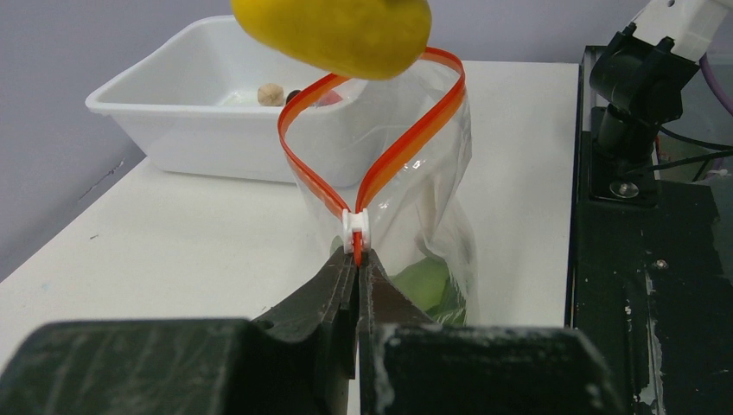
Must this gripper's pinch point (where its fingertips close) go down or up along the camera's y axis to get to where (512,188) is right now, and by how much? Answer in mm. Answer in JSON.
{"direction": "up", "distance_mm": 47}

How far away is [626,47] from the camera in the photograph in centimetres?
40.1

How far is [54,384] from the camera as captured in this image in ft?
0.101

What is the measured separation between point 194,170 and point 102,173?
204 mm

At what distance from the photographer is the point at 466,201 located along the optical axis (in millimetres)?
484

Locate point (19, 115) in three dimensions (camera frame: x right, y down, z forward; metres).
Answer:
(-0.511, -0.140, 0.539)

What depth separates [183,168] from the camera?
58.9cm

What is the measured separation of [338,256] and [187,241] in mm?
444

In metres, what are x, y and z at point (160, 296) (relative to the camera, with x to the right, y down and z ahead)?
(-0.255, 0.103, 0.449)

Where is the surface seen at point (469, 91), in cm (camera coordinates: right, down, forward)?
(17.3, -21.3, 66.1)

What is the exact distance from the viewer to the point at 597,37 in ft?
2.252

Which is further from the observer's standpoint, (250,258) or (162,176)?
(162,176)

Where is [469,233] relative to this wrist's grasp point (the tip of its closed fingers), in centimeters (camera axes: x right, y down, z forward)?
(12.1, 1.0, 29.5)

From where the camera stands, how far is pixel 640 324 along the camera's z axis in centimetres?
34.1

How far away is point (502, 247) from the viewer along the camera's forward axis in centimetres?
42.7

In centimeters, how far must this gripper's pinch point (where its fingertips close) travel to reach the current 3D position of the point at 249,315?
31.0

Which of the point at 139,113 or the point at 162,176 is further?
the point at 162,176

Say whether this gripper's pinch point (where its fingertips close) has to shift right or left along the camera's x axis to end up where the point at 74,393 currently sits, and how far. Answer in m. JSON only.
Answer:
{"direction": "left", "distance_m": 0.020}

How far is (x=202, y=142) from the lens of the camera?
20.13 inches

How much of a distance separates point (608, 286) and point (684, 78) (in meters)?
0.229

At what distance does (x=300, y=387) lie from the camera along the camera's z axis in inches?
2.15

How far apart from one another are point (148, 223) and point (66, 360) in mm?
595

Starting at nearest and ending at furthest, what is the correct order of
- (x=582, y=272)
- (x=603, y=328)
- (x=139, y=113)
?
(x=603, y=328)
(x=582, y=272)
(x=139, y=113)

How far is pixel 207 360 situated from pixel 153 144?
2.031 feet

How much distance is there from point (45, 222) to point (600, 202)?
31.42 inches

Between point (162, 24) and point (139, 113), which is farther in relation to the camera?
point (162, 24)

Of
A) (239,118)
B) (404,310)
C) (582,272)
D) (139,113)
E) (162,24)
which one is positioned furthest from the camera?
(162,24)
